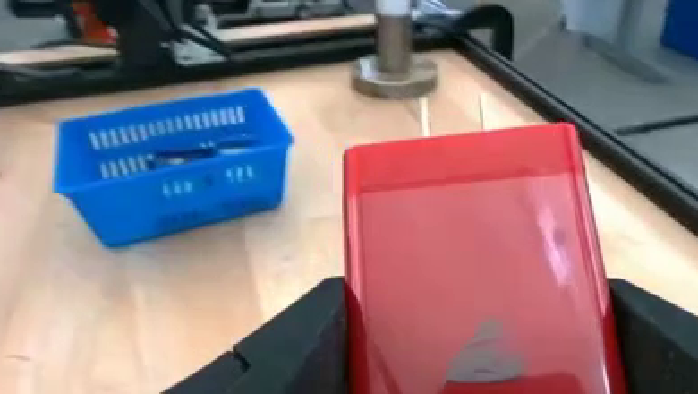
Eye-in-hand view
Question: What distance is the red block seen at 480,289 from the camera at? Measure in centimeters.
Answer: 9.8 centimeters

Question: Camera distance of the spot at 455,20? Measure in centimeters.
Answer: 72.2 centimeters

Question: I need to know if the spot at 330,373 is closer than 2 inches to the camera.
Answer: no

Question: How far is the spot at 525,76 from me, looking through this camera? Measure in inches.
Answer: 24.1 inches

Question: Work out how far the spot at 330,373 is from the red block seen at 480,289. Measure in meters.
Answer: 0.030 meters

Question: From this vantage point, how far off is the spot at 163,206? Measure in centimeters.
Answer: 41.1 centimeters

